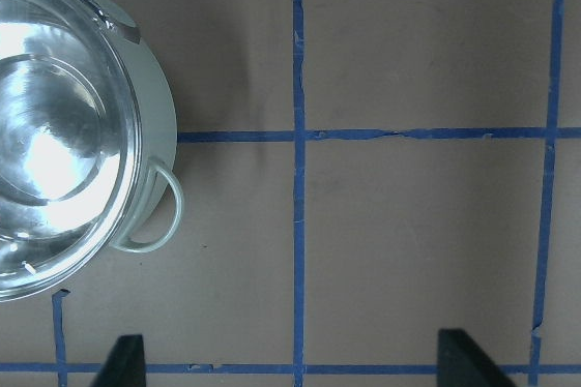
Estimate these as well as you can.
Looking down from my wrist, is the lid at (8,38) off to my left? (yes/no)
yes

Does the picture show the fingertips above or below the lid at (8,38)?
below

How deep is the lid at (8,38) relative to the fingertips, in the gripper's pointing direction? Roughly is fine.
about 10in

